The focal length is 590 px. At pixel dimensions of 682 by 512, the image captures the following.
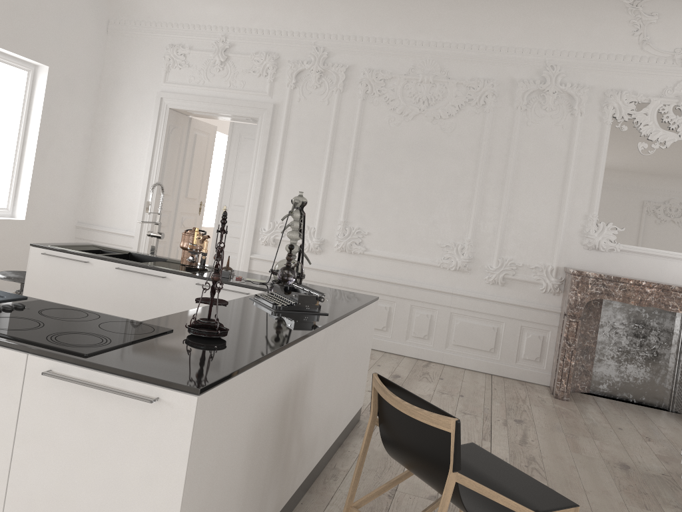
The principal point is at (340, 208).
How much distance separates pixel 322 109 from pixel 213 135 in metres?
2.27

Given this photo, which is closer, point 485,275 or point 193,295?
point 193,295

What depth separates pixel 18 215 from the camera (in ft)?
22.1

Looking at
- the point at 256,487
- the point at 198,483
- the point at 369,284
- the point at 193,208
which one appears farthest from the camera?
the point at 193,208

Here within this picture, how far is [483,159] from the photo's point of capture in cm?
630

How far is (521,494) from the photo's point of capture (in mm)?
2435

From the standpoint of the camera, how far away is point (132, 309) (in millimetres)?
4002

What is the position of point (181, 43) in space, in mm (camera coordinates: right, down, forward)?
(-1982, -2059, 7317)

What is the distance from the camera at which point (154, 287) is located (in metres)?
3.97

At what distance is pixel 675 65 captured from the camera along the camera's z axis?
5.88 m

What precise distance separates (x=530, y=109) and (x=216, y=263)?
4.73 metres

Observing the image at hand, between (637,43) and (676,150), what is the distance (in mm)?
1148

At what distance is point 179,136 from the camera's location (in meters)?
7.71

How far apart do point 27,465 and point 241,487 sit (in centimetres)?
70

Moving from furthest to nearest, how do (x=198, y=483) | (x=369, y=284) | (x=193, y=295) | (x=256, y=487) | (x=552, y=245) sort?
(x=369, y=284) → (x=552, y=245) → (x=193, y=295) → (x=256, y=487) → (x=198, y=483)

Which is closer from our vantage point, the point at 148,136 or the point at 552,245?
the point at 552,245

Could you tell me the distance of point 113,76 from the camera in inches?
297

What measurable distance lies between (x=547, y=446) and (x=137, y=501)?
11.2ft

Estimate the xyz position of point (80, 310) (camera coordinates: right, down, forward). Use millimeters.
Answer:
(-1039, 405, 2351)

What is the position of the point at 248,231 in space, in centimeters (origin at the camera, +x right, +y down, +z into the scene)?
(-108, 27, 692)

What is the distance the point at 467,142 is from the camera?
6380mm

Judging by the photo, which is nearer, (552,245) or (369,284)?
(552,245)

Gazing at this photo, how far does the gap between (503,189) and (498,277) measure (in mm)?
939
